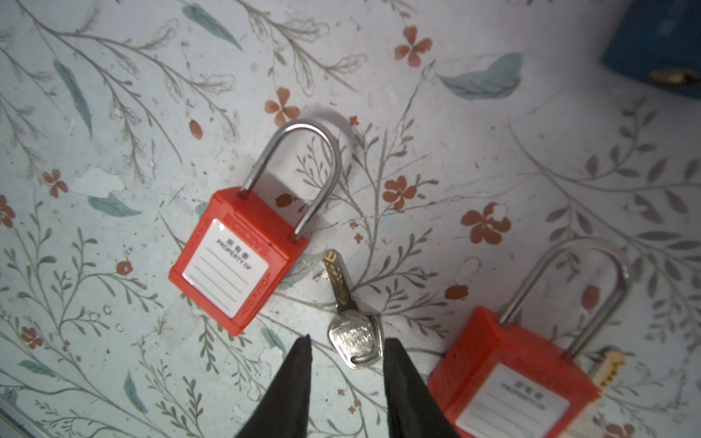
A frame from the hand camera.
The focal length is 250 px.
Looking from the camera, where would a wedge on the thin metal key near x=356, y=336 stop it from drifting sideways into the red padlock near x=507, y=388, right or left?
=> Right.
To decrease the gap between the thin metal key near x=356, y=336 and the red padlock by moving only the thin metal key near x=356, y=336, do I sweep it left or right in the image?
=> Right.
